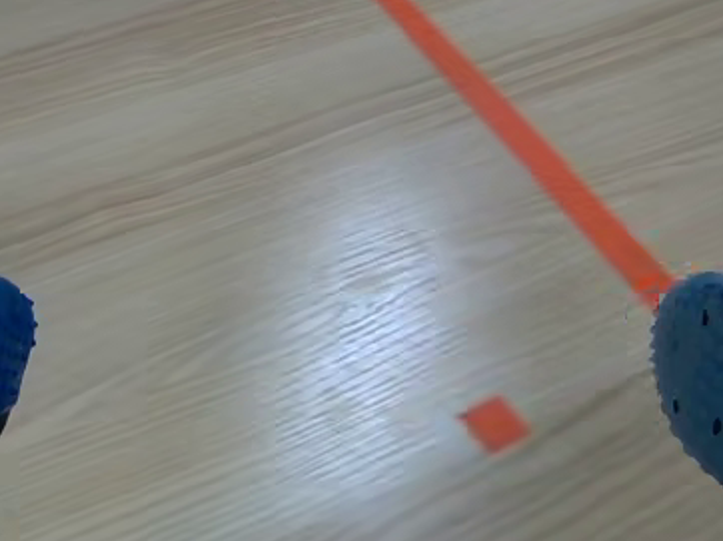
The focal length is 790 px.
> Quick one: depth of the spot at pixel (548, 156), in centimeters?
about 40.9 cm
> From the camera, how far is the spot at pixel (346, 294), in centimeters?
about 35.0 cm
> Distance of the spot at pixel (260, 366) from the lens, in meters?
about 0.325 m
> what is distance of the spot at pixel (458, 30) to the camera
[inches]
about 18.4 in
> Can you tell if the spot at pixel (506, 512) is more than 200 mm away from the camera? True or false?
true
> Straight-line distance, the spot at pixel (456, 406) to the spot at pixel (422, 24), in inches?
about 9.9 in
